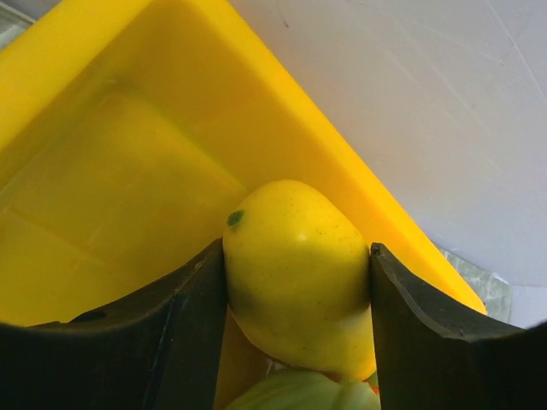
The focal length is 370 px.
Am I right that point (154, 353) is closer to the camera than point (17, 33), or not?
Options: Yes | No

Yes

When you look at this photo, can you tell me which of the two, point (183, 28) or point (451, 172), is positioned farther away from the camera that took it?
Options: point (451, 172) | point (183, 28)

point (451, 172)

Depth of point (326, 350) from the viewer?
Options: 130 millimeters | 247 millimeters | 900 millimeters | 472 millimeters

130 millimeters

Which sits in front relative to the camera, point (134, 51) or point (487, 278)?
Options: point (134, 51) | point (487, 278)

point (134, 51)

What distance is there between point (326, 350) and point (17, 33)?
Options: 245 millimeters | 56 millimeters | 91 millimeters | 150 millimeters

150 millimeters

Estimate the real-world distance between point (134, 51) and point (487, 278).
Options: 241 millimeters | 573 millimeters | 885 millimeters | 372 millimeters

372 millimeters

